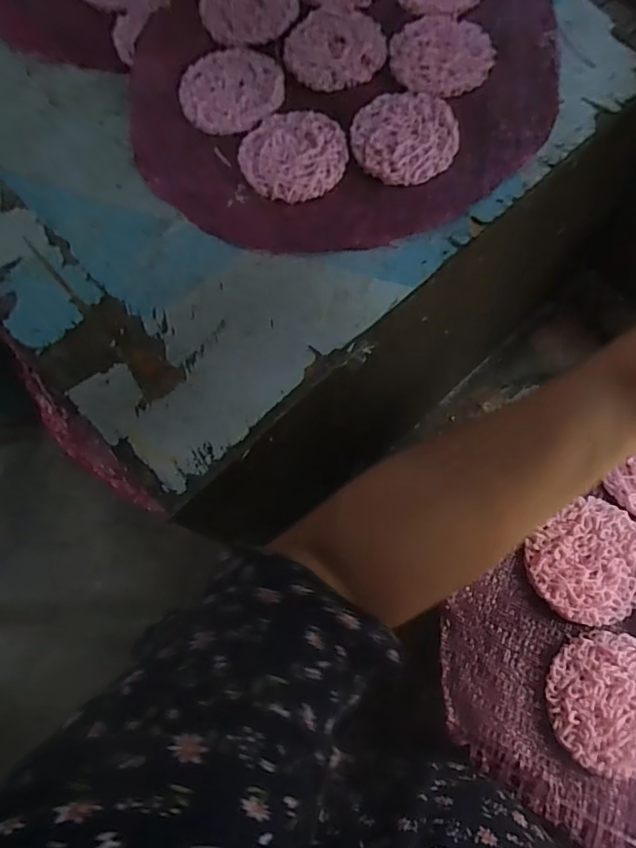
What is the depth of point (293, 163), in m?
0.369
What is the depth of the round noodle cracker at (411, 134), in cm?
37.1
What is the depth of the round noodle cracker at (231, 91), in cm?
39.4
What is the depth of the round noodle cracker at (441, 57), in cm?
38.9
